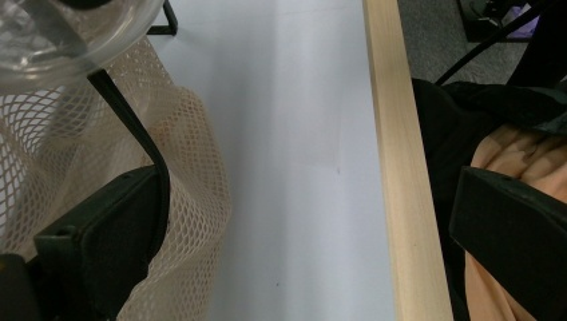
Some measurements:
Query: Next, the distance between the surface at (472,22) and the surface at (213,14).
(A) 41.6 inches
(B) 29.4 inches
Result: (A) 41.6 inches
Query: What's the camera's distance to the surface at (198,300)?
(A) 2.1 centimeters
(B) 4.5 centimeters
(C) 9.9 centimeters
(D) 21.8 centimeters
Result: (D) 21.8 centimeters
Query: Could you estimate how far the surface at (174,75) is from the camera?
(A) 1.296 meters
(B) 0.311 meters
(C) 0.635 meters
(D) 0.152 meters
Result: (B) 0.311 meters
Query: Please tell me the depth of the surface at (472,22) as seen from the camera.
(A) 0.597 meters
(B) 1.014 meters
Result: (B) 1.014 meters
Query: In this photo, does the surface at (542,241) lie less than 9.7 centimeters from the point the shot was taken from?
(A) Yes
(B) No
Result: (A) Yes
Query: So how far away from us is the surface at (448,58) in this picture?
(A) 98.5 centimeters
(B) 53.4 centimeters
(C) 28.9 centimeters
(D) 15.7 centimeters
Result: (A) 98.5 centimeters
